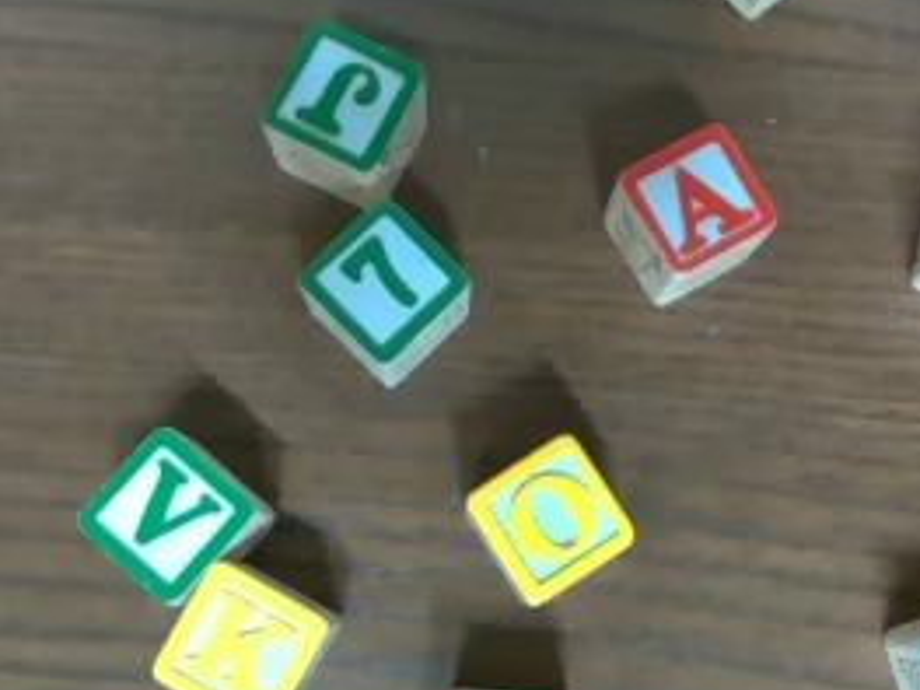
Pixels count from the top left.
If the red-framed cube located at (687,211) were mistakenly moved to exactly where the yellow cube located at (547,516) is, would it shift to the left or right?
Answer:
left
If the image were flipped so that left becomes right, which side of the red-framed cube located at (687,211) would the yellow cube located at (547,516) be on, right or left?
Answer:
right
